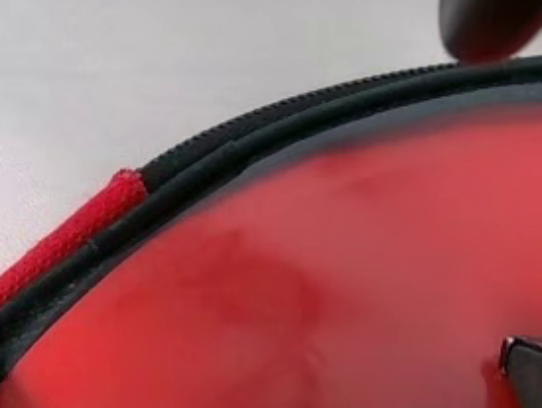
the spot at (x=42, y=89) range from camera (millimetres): 151
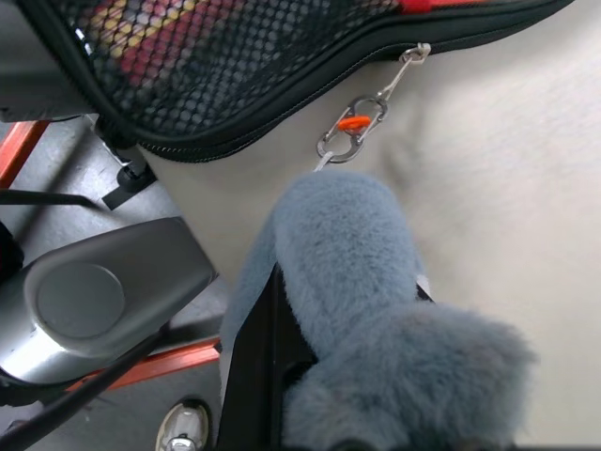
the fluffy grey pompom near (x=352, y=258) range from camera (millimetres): 68
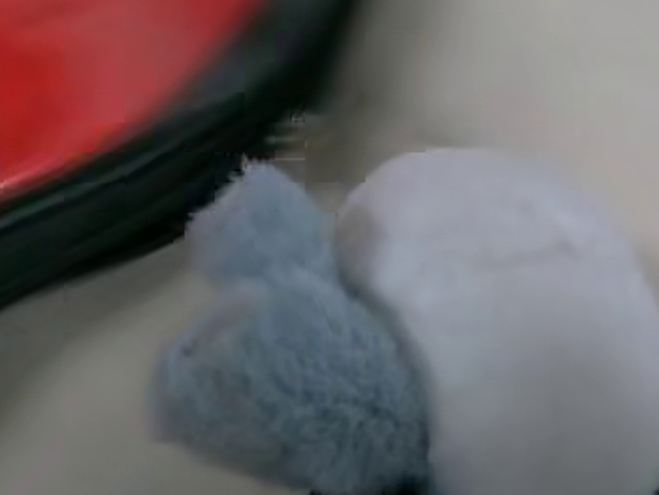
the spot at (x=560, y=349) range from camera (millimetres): 58
